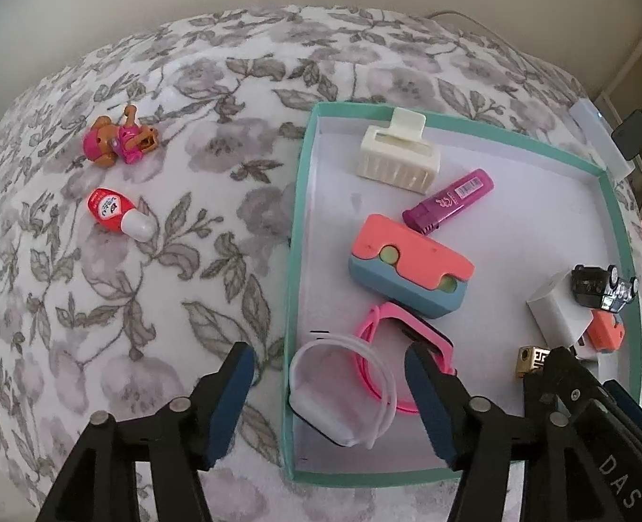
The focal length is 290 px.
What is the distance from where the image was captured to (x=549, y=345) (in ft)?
0.486

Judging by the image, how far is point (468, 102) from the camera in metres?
0.224

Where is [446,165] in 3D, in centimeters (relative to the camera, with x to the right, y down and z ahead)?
(9.4, -7.3, 19.7)

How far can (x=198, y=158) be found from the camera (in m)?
0.204

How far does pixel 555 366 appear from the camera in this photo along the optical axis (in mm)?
105

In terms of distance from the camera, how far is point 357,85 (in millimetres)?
226

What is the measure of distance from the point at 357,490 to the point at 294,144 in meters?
0.239

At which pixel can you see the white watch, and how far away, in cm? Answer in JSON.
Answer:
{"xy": [342, 393], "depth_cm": 15.1}

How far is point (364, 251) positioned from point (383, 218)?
0.077 feet

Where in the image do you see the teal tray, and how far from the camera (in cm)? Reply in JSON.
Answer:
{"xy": [298, 250], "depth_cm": 15.4}

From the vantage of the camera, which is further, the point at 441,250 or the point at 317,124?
the point at 317,124

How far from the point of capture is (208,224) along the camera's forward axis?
0.612 ft

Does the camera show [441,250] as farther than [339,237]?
No

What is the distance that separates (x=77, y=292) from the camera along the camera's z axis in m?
0.172

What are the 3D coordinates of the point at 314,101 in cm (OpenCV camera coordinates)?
(-0.6, -13.6, 22.1)

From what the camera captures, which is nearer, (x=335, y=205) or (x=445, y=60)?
(x=335, y=205)

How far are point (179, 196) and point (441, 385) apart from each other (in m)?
0.203

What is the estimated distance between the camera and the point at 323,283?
17.1 centimetres

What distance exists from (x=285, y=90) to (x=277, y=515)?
323 millimetres
